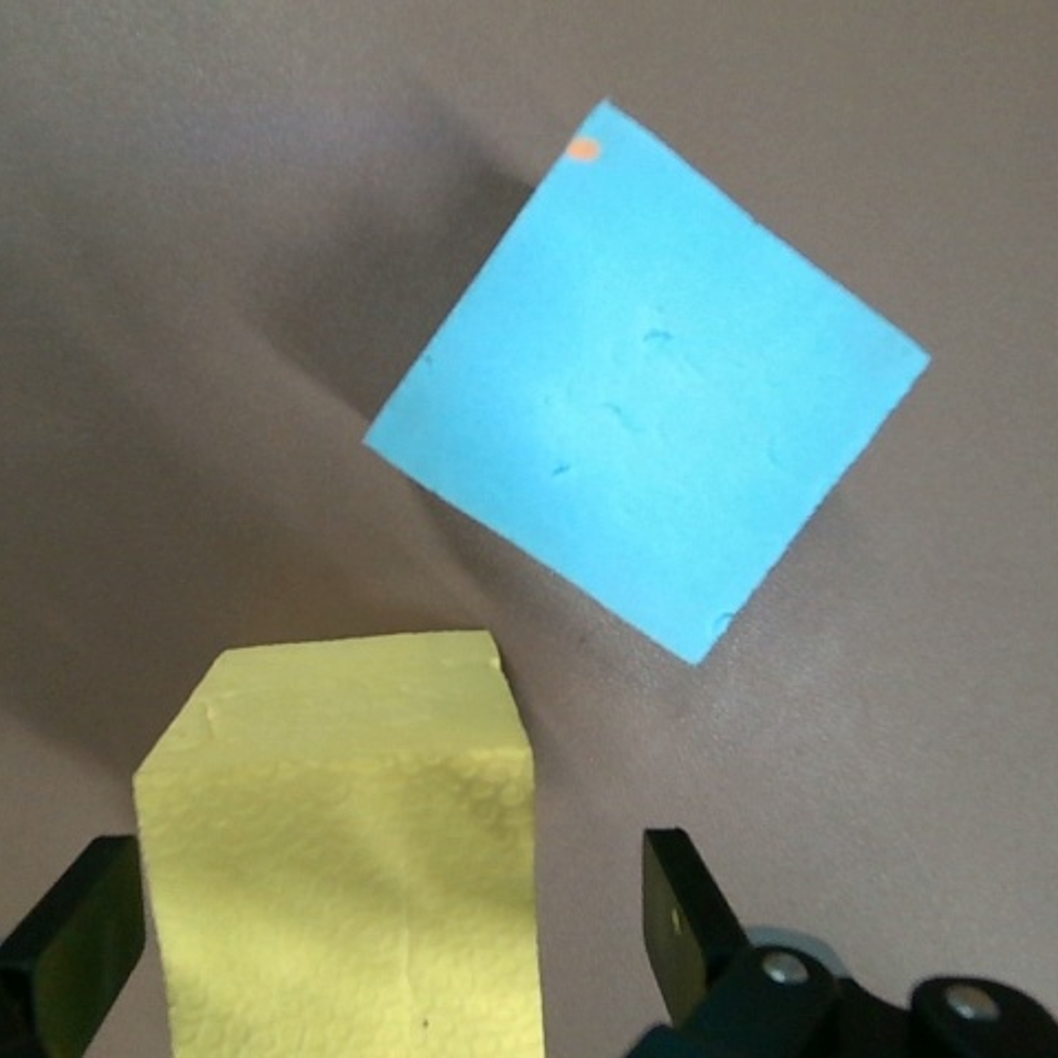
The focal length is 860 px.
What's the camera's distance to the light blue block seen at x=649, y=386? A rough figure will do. approximately 12 cm
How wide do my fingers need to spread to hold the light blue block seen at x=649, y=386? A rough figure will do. approximately 6 cm
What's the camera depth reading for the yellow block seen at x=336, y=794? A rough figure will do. approximately 13 cm
